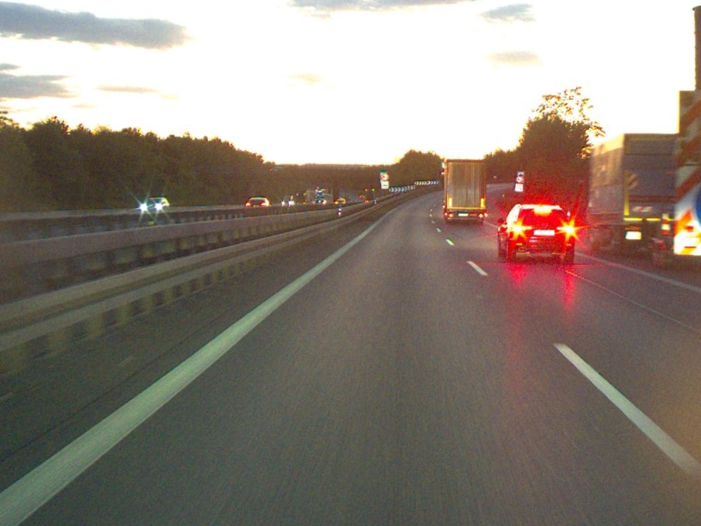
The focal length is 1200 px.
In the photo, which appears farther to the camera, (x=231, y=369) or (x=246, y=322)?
(x=246, y=322)

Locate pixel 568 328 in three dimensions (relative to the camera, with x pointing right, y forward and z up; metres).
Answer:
(2.67, 14.56, -0.77)

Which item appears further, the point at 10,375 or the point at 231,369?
the point at 231,369

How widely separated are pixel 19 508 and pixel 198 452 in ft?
4.99

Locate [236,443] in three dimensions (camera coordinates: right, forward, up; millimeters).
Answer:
(-714, 7695, -1081)

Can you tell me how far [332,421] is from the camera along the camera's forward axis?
8.43 metres

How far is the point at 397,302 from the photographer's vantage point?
18.1 meters

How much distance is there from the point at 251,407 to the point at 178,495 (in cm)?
269

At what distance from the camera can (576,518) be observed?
19.1 ft

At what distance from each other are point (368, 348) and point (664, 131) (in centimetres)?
1639

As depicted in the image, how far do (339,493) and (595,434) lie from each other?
7.56 ft

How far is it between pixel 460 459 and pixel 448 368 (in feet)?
13.2

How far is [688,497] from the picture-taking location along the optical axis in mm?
6231

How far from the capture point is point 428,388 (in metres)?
9.96

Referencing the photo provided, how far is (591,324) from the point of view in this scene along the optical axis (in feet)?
49.5

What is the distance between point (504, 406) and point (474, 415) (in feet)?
1.47

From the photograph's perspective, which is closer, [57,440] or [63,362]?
[57,440]

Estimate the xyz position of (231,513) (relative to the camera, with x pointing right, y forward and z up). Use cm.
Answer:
(-58, 600, -117)

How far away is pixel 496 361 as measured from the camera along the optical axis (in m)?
11.6

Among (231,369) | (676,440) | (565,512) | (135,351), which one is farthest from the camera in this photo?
(135,351)

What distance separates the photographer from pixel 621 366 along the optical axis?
11.2 meters

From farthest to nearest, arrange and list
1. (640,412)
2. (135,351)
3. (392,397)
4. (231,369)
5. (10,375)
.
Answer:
1. (135,351)
2. (231,369)
3. (10,375)
4. (392,397)
5. (640,412)

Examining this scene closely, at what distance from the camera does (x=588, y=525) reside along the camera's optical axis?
5.75 m
